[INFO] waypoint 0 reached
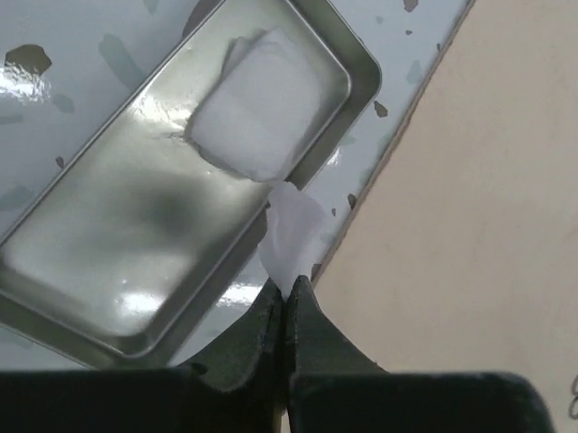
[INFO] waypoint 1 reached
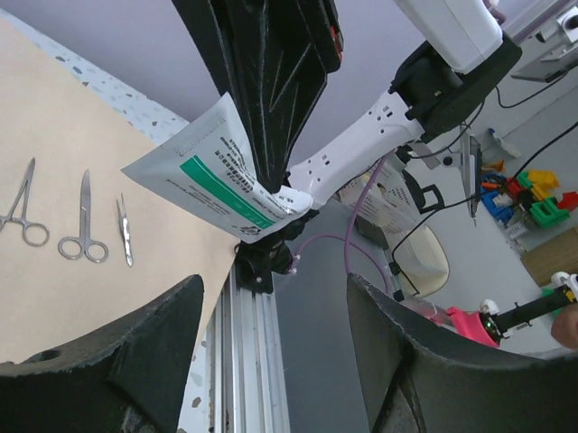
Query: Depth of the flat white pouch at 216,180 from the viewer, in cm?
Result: Roughly 14.2 centimetres
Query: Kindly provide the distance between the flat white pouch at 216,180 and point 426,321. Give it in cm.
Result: Roughly 9.2 centimetres
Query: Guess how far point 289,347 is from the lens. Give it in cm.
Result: Roughly 54.3 centimetres
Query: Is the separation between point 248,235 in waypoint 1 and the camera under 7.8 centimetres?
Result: No
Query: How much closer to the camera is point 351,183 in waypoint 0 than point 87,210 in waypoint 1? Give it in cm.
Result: 17.8 centimetres
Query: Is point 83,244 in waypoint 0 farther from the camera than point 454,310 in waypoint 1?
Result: No
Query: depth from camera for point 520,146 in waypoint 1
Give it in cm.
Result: Roughly 256.2 centimetres
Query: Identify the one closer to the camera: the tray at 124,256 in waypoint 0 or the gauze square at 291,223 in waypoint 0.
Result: The gauze square
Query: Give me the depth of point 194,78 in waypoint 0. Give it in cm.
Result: Roughly 20.7 centimetres
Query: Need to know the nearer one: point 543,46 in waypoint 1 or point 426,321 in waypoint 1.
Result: Point 426,321 in waypoint 1
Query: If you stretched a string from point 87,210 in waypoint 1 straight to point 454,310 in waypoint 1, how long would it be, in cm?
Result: Roughly 102.3 centimetres
